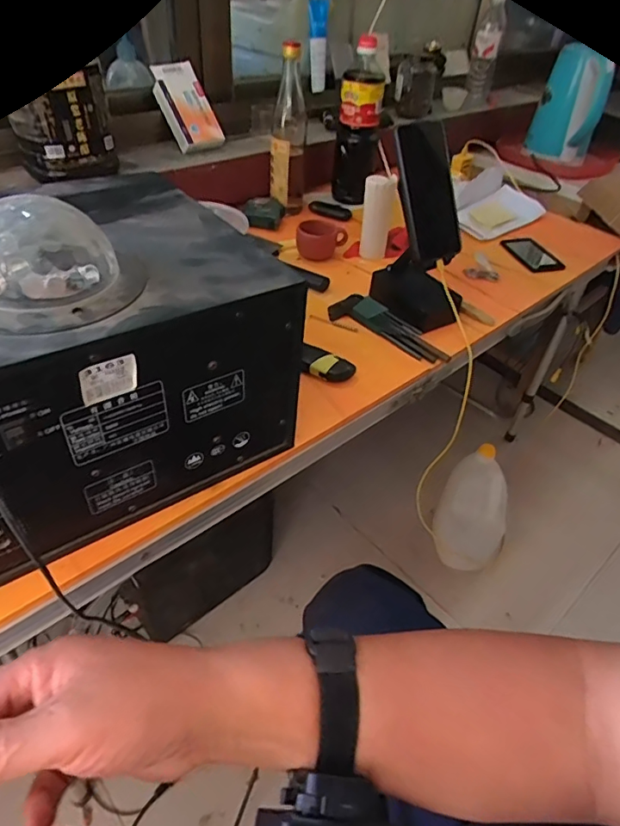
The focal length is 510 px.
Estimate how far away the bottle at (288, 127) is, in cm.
89.0
